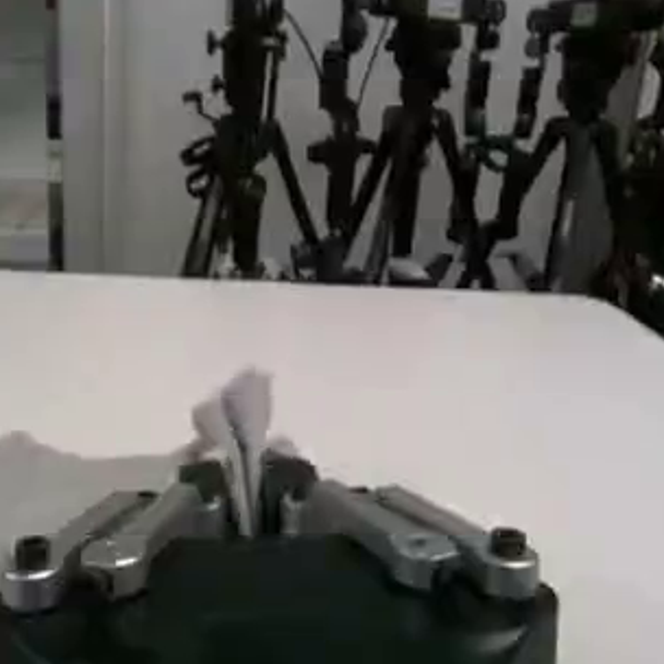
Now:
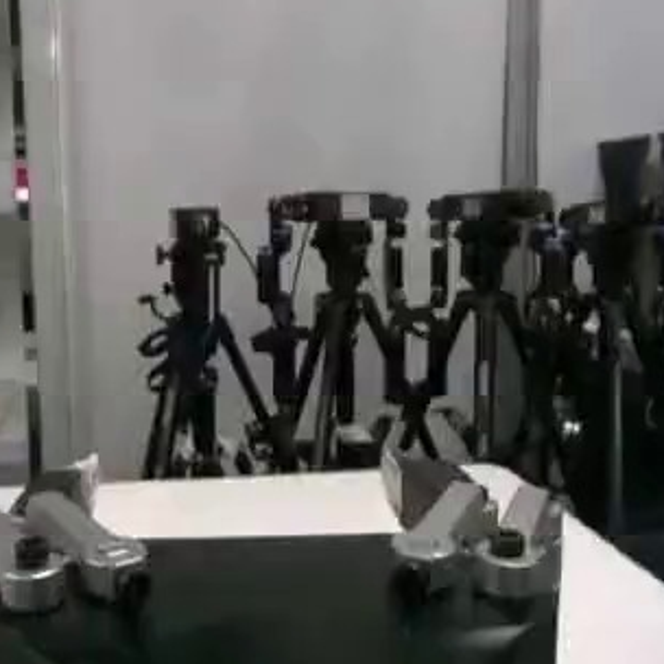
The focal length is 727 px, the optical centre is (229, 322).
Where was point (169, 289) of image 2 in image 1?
[218, 85]
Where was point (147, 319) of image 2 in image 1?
[192, 122]
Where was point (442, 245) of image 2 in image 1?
[537, 64]
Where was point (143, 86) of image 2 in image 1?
out of view
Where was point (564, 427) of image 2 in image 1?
[651, 279]
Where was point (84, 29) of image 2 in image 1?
out of view
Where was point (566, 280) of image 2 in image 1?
out of view
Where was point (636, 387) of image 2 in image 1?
out of view
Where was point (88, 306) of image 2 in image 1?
[128, 109]
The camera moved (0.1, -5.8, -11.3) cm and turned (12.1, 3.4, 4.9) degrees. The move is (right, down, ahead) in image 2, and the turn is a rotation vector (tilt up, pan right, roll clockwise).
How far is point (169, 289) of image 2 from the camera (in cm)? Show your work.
In image 1: (218, 85)
Lens distortion: small
Corrected for the turn = (218, 85) rotated by (-12.1, -3.4, -4.9) degrees = (163, 249)
Shift in y = 249 − 289 = -40 px
Pixels from centre = 249 − 322 = -73 px
Depth = (focal length × move down − pixels from centre × move ahead) / shift = (727 × (-5.8) − (-73) × (-11.3)) / (-40) = (-4216.6 − 824.9) / (-40) = -5041.5 / (-40) = 126.0 cm
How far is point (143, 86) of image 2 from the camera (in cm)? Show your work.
In image 1: out of view, so can't triangulate
Depth ≈ 160.2 cm
